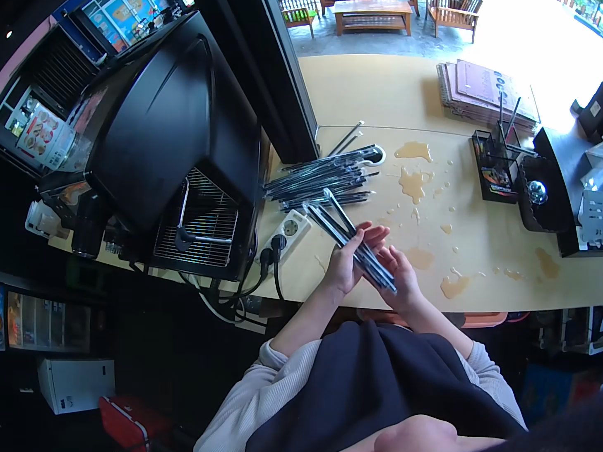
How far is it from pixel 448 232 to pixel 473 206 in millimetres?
105

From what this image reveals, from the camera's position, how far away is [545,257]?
1.382 feet

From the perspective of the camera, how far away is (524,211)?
442mm

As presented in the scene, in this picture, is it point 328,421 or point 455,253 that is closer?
point 328,421

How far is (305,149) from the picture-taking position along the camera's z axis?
60.2 cm

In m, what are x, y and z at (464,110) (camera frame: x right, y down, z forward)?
(0.470, -0.353, 0.579)

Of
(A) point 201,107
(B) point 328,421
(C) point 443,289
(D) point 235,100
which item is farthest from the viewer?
(C) point 443,289

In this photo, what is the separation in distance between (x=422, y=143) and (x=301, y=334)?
56.2 centimetres

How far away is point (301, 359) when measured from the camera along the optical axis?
28.1 cm

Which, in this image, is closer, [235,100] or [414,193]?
[235,100]

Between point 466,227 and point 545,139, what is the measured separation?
415 millimetres

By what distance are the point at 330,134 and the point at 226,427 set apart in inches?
27.18

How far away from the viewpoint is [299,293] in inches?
21.77

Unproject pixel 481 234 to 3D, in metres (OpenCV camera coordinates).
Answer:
(0.426, 0.015, 0.495)

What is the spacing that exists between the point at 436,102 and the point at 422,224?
41.8 centimetres

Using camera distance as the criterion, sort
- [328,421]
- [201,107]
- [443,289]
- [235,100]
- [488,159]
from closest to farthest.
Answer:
[328,421], [201,107], [235,100], [443,289], [488,159]

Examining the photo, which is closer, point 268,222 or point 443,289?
point 443,289

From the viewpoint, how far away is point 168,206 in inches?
23.81

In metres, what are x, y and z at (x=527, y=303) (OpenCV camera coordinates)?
(0.541, 0.179, 0.408)

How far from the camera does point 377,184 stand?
1.931ft

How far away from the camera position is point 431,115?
0.631 metres

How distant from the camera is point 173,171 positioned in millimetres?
298

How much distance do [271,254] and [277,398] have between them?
0.341 metres
